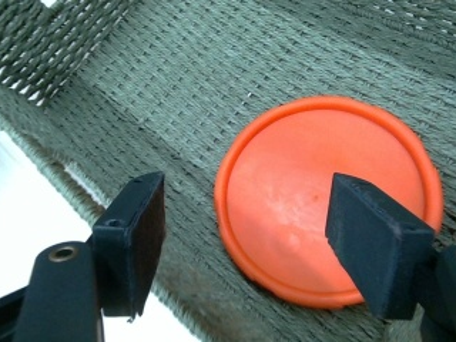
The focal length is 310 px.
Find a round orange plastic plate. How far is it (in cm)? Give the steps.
Pixel: (324, 136)
Opposite edges: (242, 271), (402, 123)
Span in pixels = sqrt((402 - 242)^2 + (271 - 123)^2) = 218 px
True span: about 15.4 cm
Distance from the camera = focal length * true span / span in pixels = 310 * 15.4 / 218 = 21.9 cm
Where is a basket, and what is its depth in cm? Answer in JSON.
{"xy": [123, 86], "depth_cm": 32.0}
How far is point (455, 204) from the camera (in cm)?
20.8
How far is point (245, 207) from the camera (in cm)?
23.3
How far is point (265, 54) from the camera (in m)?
0.283
